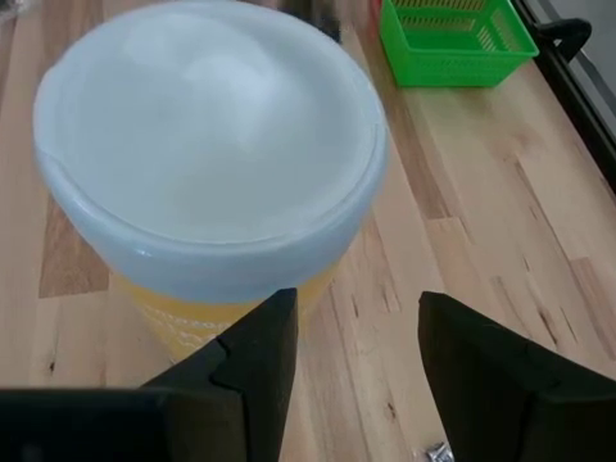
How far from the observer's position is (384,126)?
13.8 centimetres

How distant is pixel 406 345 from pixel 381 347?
0.020 meters

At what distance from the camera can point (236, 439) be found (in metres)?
0.057

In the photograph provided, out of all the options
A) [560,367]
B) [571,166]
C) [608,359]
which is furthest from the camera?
[571,166]

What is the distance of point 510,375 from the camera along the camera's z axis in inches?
2.47

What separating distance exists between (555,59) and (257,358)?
0.581 meters

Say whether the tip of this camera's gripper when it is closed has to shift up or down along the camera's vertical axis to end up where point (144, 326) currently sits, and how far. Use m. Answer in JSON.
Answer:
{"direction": "down", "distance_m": 0.049}

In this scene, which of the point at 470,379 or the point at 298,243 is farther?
the point at 298,243

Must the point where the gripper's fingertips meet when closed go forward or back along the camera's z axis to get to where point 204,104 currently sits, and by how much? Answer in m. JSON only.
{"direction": "forward", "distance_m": 0.020}

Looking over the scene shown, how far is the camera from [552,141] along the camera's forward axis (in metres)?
0.451

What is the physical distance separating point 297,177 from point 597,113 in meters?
0.485

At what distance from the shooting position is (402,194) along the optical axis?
38.8 cm

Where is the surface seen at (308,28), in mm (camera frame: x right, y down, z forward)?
(0, -73, 151)

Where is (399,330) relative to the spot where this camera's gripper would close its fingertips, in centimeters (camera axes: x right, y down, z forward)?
(5.9, 5.9, 21.6)

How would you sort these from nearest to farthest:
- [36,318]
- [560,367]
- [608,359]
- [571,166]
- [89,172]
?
[560,367]
[89,172]
[36,318]
[608,359]
[571,166]

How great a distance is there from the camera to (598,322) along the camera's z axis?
35.2cm

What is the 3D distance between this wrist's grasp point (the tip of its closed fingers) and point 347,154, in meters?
0.046

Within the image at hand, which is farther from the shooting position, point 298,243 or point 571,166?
point 571,166

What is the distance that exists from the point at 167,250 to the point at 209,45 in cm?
7.5

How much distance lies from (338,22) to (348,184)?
0.440 m

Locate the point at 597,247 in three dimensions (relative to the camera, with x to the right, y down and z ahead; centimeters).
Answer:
(28.0, 1.6, 39.1)

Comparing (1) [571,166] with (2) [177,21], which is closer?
(2) [177,21]

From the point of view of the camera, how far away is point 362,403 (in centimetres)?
29.5

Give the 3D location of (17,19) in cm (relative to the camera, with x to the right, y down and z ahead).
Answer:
(-29.0, -21.1, 42.1)

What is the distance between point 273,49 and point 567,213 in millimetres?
380

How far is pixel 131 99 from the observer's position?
0.125 m

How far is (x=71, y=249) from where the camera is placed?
1.044ft
